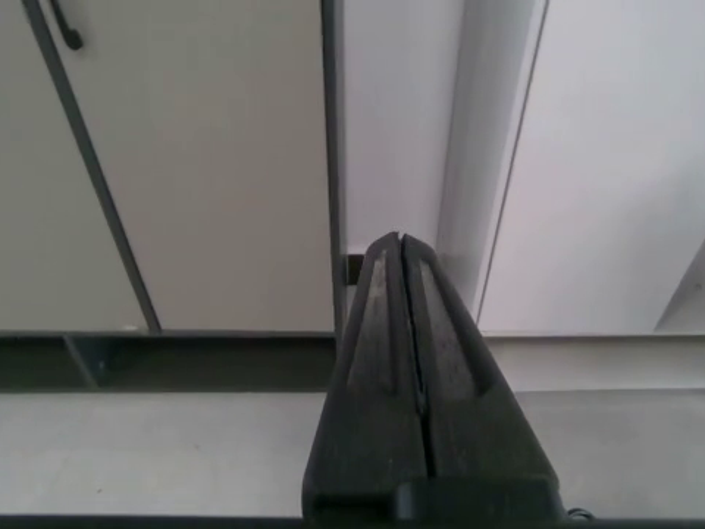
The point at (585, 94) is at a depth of 49.8 cm.
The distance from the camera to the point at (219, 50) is 47.5 cm.
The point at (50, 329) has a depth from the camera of 71.4 cm.
